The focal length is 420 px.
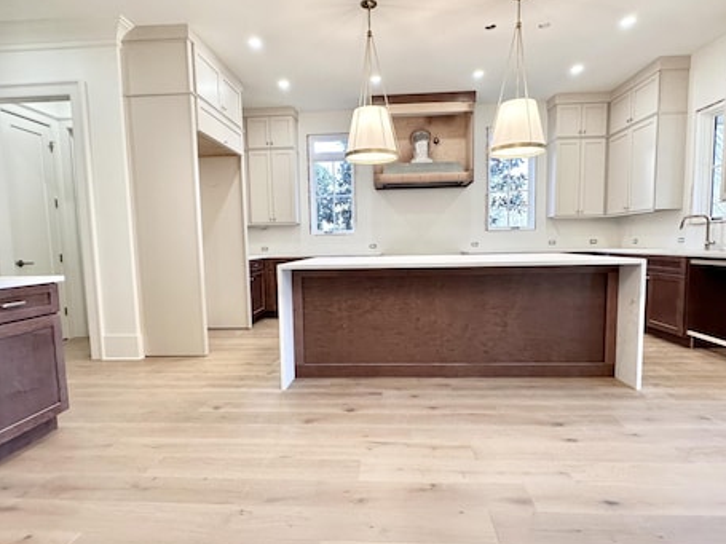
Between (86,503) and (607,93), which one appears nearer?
(86,503)

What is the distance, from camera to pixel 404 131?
5.68 metres

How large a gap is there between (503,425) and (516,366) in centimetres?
88

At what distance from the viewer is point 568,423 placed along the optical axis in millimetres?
2242

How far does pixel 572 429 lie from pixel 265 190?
16.1 feet

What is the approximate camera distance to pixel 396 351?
10.3 feet

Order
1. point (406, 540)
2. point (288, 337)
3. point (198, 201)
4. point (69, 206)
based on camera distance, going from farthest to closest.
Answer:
point (69, 206)
point (198, 201)
point (288, 337)
point (406, 540)

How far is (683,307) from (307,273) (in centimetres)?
338

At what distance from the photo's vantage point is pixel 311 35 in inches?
151

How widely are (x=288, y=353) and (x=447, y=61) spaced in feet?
11.1

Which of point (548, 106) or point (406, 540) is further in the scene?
point (548, 106)

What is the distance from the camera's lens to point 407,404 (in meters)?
2.60

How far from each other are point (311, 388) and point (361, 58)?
3.28m

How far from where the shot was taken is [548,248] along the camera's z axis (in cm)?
585

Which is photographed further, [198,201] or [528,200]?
[528,200]

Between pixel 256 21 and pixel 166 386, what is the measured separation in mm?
2963

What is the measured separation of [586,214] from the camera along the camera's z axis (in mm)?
5512

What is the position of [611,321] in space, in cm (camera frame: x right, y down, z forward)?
(180, 36, 296)

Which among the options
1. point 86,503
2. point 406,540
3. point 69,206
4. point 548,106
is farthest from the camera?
point 548,106

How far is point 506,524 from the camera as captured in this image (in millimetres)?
1451

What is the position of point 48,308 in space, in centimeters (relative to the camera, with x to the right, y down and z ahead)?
(-167, 20, 233)

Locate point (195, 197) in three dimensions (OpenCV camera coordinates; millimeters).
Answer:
(-1437, -639, 3756)

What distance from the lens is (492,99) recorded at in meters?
5.61
